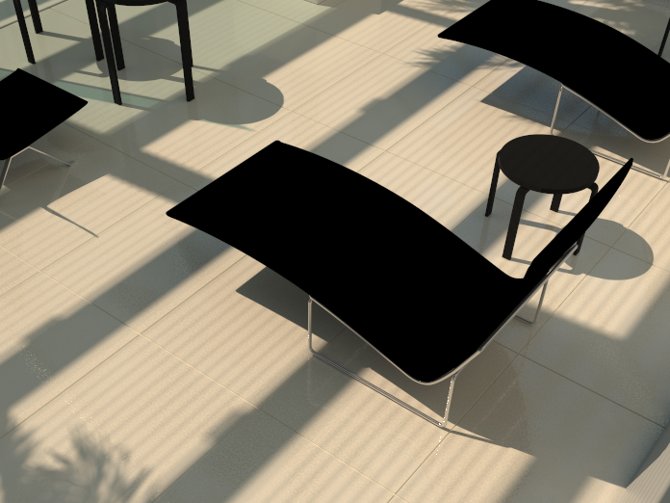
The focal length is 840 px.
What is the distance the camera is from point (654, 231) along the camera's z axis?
5.22 metres

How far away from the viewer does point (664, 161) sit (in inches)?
229

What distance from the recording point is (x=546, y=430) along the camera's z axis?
13.1ft

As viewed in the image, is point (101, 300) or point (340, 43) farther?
point (340, 43)

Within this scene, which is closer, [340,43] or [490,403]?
[490,403]

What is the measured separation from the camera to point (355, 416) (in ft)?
13.2

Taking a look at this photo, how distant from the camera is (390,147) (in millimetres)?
5893

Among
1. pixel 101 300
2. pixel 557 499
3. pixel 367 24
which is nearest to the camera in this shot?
pixel 557 499

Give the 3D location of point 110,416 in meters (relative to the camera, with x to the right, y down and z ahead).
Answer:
(-1.09, 0.80, 3.97)

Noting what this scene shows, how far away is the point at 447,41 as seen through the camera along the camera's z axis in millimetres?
7114

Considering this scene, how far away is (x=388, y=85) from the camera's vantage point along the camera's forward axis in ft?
21.5

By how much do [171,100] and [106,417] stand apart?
3.00 meters

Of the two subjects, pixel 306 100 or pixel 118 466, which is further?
pixel 306 100

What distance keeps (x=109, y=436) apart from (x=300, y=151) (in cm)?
200

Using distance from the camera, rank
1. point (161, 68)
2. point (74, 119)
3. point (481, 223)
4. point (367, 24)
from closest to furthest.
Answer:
point (481, 223), point (74, 119), point (161, 68), point (367, 24)

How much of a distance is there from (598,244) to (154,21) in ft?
13.8

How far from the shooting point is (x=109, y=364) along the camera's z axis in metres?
4.24

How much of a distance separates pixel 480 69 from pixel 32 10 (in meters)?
3.58

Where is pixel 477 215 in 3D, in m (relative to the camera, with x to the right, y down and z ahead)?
(0.89, -0.21, 5.31)

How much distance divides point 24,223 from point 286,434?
2303 millimetres

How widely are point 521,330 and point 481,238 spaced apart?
801 mm

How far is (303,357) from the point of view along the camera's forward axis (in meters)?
4.32

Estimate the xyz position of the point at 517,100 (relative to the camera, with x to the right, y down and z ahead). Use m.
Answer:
(1.34, -1.09, 6.41)
